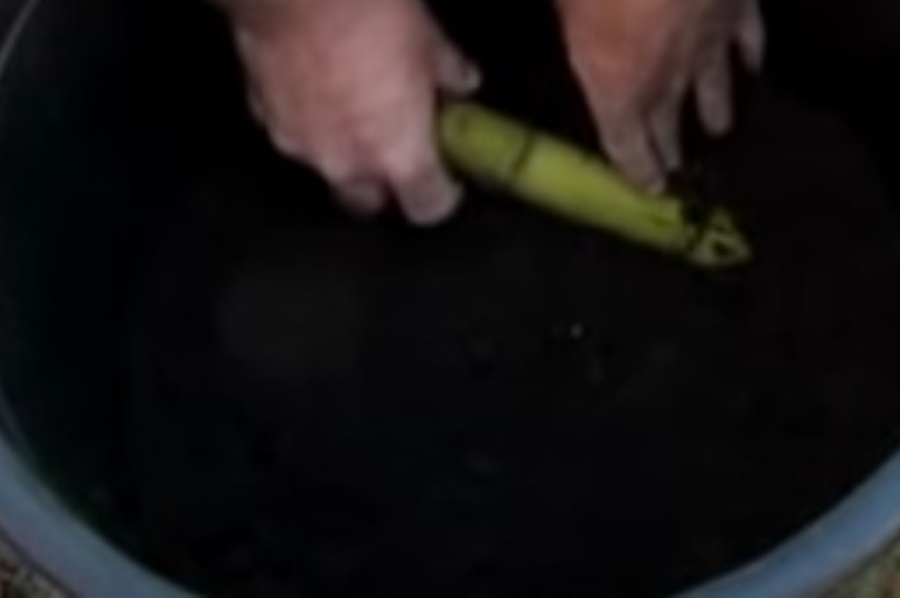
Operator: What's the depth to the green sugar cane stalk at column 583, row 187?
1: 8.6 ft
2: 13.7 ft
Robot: 1
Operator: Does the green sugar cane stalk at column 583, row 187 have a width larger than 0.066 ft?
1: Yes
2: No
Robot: 1
